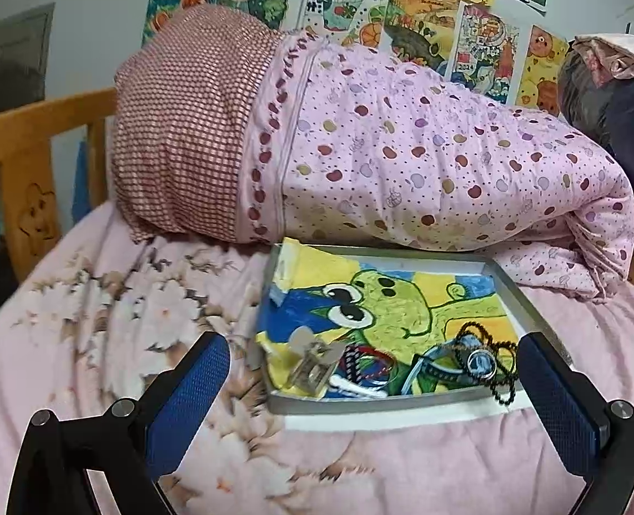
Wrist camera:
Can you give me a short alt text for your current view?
An open gripper faces a tray of small trinkets on a pink bed, with a rolled quilt behind it.

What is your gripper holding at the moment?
The gripper is open and isn't holding anything.

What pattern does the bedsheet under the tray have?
The pink sheet is printed with large flowers.

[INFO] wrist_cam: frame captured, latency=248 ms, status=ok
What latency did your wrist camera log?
248 ms

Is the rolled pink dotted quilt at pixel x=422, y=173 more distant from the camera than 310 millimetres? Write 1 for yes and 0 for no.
1

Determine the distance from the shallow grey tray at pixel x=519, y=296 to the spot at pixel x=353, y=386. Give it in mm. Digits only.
290

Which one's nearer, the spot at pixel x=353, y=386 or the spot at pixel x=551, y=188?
spot at pixel x=353, y=386

